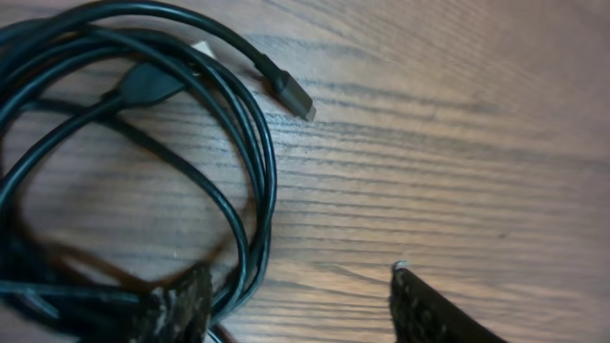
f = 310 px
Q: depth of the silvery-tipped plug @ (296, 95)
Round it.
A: 15 cm.
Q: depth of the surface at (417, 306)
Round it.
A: 7 cm.
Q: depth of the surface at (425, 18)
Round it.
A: 18 cm.
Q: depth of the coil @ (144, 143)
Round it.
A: 13 cm.
